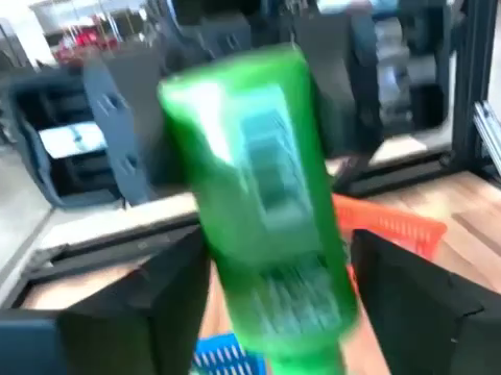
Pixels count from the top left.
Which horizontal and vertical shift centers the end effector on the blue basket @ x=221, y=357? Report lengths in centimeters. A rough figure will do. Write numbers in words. Four centimetres to the left and nineteen centimetres down.
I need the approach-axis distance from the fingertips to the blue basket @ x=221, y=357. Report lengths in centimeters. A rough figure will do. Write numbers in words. Fourteen centimetres.
